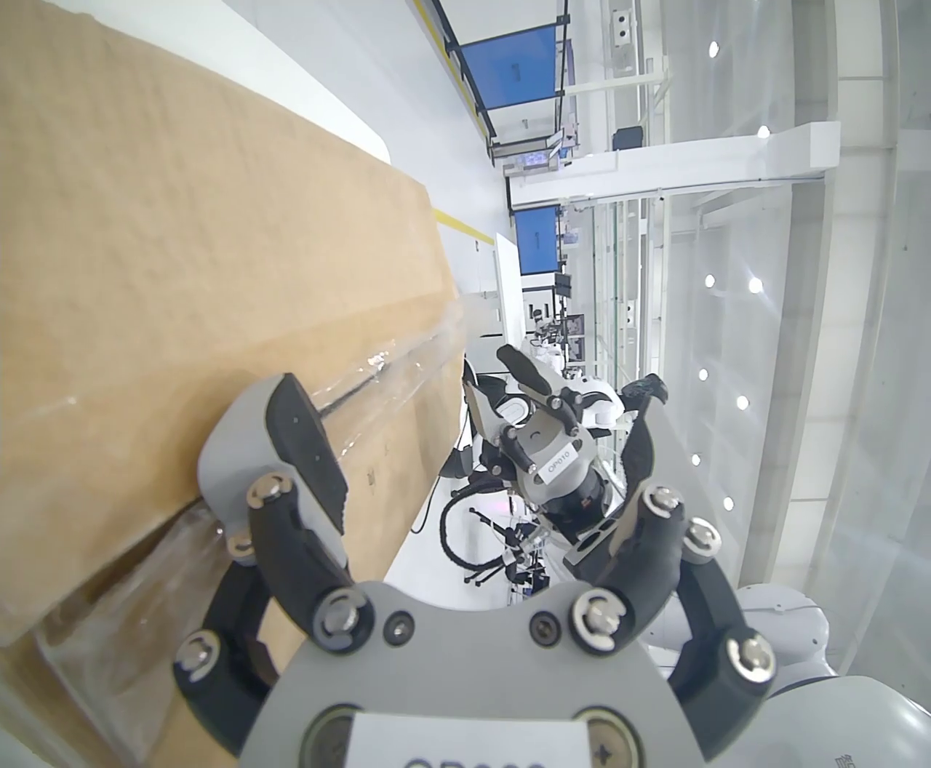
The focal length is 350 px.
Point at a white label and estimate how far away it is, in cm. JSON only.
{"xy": [557, 465], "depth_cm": 26.2}
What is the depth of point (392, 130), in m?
2.074
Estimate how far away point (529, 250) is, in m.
7.045
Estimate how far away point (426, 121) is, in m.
2.641
